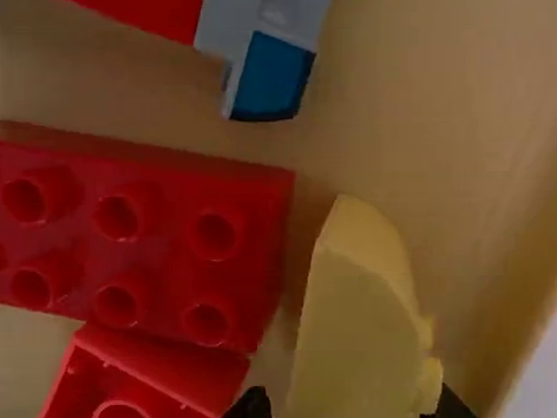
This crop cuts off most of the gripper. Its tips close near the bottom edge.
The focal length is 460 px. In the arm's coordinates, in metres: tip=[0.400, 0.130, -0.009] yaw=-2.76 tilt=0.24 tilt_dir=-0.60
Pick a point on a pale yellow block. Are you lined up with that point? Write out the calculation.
Pale yellow block: pixel (356, 353)
Spot straight below the gripper: (345, 406)
Gap right in the picture ≈ 0.004 m
Gap up in the picture ≈ 0.021 m
Picture right, in the arm's axes = (cos(yaw), sin(yaw)) = (cos(-2.76), sin(-2.76)) = (-0.928, -0.372)
Picture up, in the arm's axes = (-sin(yaw), cos(yaw)) = (0.372, -0.928)
Move = gap right × picture right + gap up × picture up = 0.004 × (-0.928, -0.372) + 0.021 × (0.372, -0.928) = (0.004, -0.021) m
Goal = tip + move = (0.400, 0.130) + (0.004, -0.021) = (0.404, 0.109) m
Length of the move = √(0.004² + (-0.021)²) = 0.021 m
Lined up (within 0.02 m)? 0.021 ≥ 0.02, so no
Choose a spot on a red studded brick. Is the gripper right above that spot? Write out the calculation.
Red studded brick: pixel (122, 235)
Spot straight below the gripper: (345, 406)
Gap right in the picture ≈ -0.036 m
Gap up in the picture ≈ 0.038 m
Picture right, in the arm's axes = (cos(yaw), sin(yaw)) = (cos(-2.76), sin(-2.76)) = (-0.928, -0.372)
Picture up, in the arm's axes = (-sin(yaw), cos(yaw)) = (0.372, -0.928)
Move = gap right × picture right + gap up × picture up = -0.036 × (-0.928, -0.372) + 0.038 × (0.372, -0.928) = (0.048, -0.022) m
Goal = tip + move = (0.400, 0.130) + (0.048, -0.022) = (0.448, 0.108) m
Length of the move = √(0.048² + (-0.022)²) = 0.053 m
Lined up (within 0.02 m)? 0.053 ≥ 0.02, so no
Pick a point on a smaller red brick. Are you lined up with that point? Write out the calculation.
Smaller red brick: pixel (133, 417)
Spot straight below the gripper: (345, 406)
Gap right in the picture ≈ -0.041 m
Gap up in the picture ≈ -0.001 m
Picture right, in the arm's axes = (cos(yaw), sin(yaw)) = (cos(-2.76), sin(-2.76)) = (-0.928, -0.372)
Picture up, in the arm's axes = (-sin(yaw), cos(yaw)) = (0.372, -0.928)
Move = gap right × picture right + gap up × picture up = -0.041 × (-0.928, -0.372) + (-0.001) × (0.372, -0.928) = (0.038, 0.016) m
Goal = tip + move = (0.400, 0.130) + (0.038, 0.016) = (0.438, 0.146) m
Length of the move = √(0.038² + 0.016²) = 0.041 m
Lined up (within 0.02 m)? 0.041 ≥ 0.02, so no
